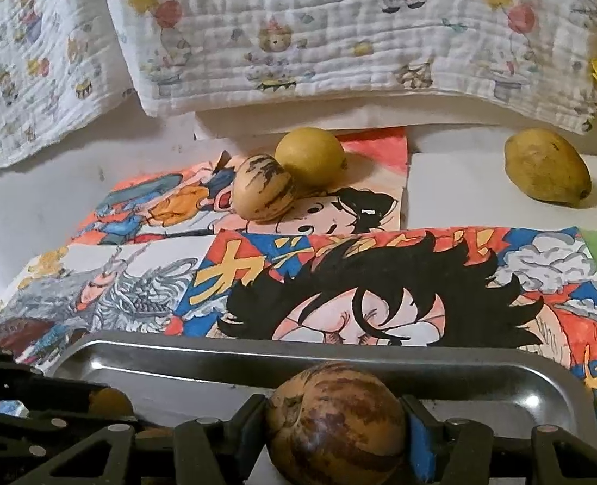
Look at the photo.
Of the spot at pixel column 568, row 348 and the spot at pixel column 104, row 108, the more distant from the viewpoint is the spot at pixel column 104, row 108.
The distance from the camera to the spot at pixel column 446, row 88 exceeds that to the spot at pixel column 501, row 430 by 185mm.
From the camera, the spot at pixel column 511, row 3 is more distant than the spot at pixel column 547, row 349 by 92mm.
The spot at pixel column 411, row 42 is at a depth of 309mm.
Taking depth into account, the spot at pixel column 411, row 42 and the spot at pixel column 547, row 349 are 268mm apart.
